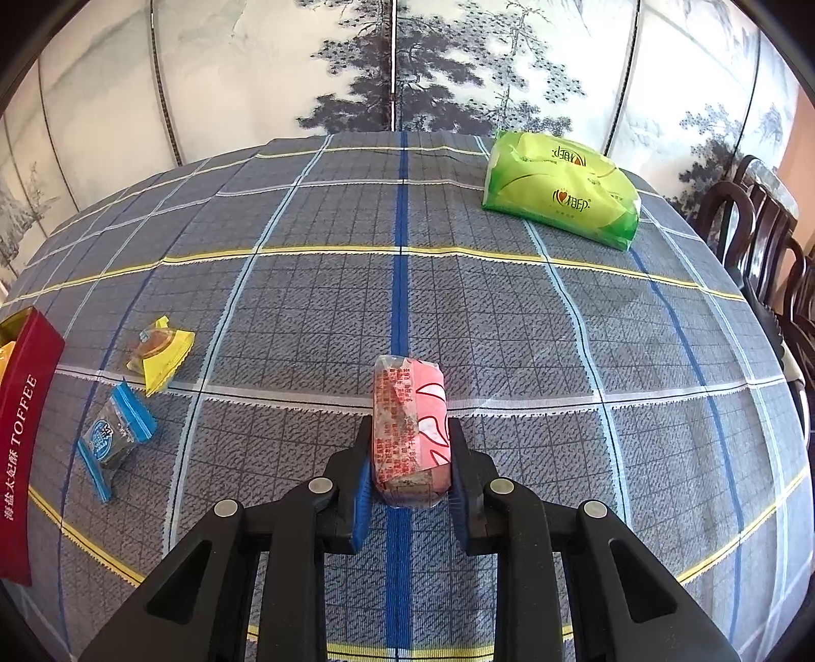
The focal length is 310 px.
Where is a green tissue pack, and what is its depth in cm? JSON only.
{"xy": [560, 198], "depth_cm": 20.0}
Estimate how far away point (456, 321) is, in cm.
16.5
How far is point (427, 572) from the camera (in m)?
0.095
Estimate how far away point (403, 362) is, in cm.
11.4
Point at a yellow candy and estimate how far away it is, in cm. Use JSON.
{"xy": [158, 351], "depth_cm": 12.4}
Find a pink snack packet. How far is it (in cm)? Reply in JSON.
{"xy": [410, 422], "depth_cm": 9.9}
